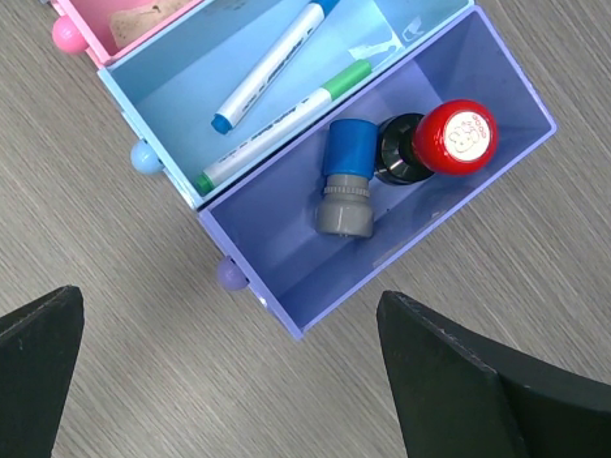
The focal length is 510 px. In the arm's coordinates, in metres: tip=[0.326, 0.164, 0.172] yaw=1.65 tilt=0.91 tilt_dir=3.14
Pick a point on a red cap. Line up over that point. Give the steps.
Red cap: pixel (457, 136)
Spot straight below the gripper: (205, 277)
Offset right in the picture ≈ 0.113 m
Offset up in the picture ≈ 0.068 m
Picture right, in the arm's axes = (cos(yaw), sin(yaw)) = (cos(1.65), sin(1.65)) = (-0.079, 0.997)
Picture up, in the arm's axes = (-sin(yaw), cos(yaw)) = (-0.997, -0.079)
Move = offset right * picture right + offset up * picture up = 0.113 * (-0.079, 0.997) + 0.068 * (-0.997, -0.079) = (-0.077, 0.107) m
Target = tip + move = (0.326, 0.164) + (-0.077, 0.107) = (0.249, 0.271) m
Length of the move = sqrt((-0.077)^2 + 0.107^2) = 0.132 m
Lined up to begin with (within 0.02 m)? 0.132 >= 0.02, so no
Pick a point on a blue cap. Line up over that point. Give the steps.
Blue cap: pixel (353, 138)
Spot straight below the gripper: (205, 277)
Offset right in the picture ≈ 0.079 m
Offset up in the picture ≈ 0.077 m
Picture right, in the arm's axes = (cos(yaw), sin(yaw)) = (cos(1.65), sin(1.65)) = (-0.079, 0.997)
Picture up, in the arm's axes = (-sin(yaw), cos(yaw)) = (-0.997, -0.079)
Move = offset right * picture right + offset up * picture up = 0.079 * (-0.079, 0.997) + 0.077 * (-0.997, -0.079) = (-0.083, 0.073) m
Target = tip + move = (0.326, 0.164) + (-0.083, 0.073) = (0.243, 0.237) m
Length of the move = sqrt((-0.083)^2 + 0.073^2) = 0.111 m
Lined up to begin with (within 0.02 m)? 0.111 >= 0.02, so no
